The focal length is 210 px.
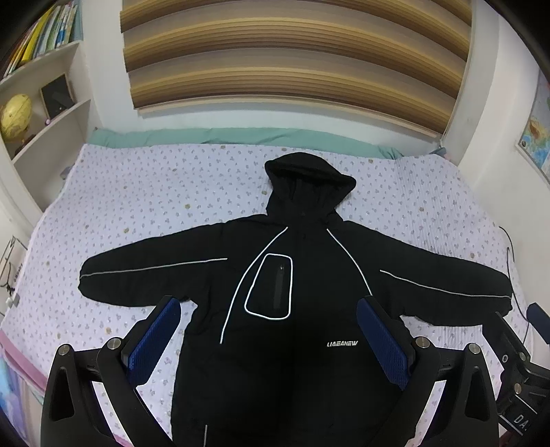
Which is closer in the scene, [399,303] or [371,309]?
[371,309]

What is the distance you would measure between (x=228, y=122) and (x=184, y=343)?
831 mm

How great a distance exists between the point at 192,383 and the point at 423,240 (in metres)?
0.749

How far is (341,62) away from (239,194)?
1.958 feet

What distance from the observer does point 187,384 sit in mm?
330

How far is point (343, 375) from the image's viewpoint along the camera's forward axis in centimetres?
36.2

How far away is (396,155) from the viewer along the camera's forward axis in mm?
733

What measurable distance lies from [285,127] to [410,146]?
1.948 ft

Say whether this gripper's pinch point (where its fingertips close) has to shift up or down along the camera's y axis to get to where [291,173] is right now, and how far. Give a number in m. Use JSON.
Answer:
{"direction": "up", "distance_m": 0.224}

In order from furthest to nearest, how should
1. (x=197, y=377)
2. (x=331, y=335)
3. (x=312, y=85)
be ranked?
(x=312, y=85) → (x=331, y=335) → (x=197, y=377)

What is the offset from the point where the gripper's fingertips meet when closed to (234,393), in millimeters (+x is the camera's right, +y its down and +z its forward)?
(-71, 283, 200)

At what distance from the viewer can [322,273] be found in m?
0.522

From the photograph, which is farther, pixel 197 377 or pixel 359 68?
pixel 359 68

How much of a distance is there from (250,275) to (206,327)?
16.8 centimetres

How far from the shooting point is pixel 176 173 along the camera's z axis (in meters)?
0.731

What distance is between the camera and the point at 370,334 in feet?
0.300

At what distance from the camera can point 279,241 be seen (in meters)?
0.572

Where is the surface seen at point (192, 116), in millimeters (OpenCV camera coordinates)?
(-339, -519, 783)

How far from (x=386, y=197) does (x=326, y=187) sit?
0.240 m

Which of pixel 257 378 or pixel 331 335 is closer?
pixel 257 378

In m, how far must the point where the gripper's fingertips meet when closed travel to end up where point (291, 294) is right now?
0.382

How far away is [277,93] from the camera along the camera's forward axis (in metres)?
0.648

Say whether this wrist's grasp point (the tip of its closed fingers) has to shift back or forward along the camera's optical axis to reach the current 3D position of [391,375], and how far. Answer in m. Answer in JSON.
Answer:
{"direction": "back", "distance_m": 0.067}

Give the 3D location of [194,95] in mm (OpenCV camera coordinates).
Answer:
(-296, -543, 662)

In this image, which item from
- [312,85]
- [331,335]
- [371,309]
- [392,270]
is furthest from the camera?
[312,85]

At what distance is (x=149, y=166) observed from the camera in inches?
29.26

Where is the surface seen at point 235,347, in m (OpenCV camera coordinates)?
(-0.074, 0.242, 0.403)
